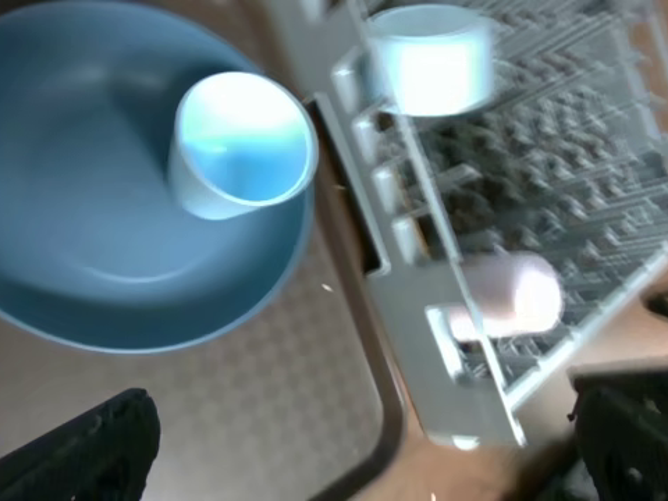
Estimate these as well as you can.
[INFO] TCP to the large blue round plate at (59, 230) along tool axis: 171 mm.
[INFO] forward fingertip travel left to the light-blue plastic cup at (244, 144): 226 mm.
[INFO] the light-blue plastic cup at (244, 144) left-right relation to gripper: Left.
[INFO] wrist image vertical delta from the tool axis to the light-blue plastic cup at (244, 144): Up by 5 mm.
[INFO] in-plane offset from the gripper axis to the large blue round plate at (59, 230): Left by 179 mm and down by 33 mm.
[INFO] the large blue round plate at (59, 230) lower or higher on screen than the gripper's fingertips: Higher.
